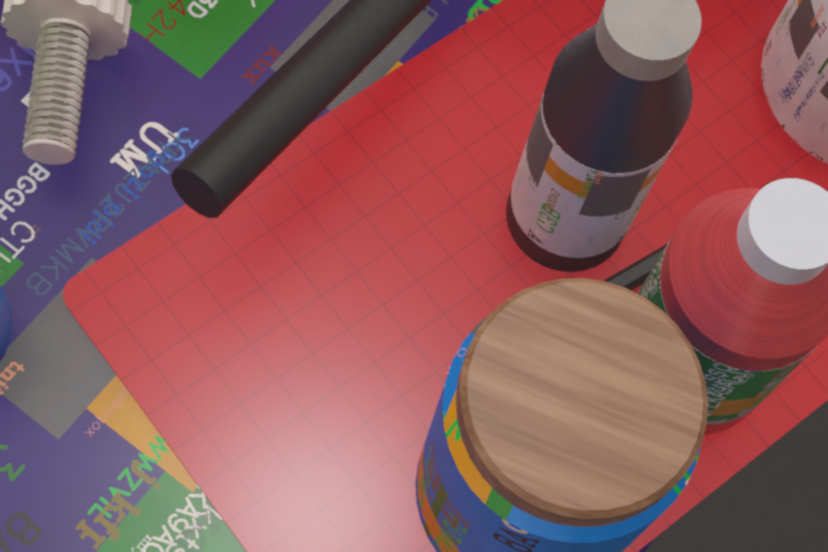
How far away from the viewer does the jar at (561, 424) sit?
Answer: 45.6 cm
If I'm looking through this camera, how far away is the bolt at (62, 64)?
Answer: 58.9 cm
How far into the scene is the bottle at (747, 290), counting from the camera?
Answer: 49.2 cm
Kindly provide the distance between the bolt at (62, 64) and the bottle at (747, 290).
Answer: 26.8 cm
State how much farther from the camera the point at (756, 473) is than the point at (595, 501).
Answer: 93.9 cm
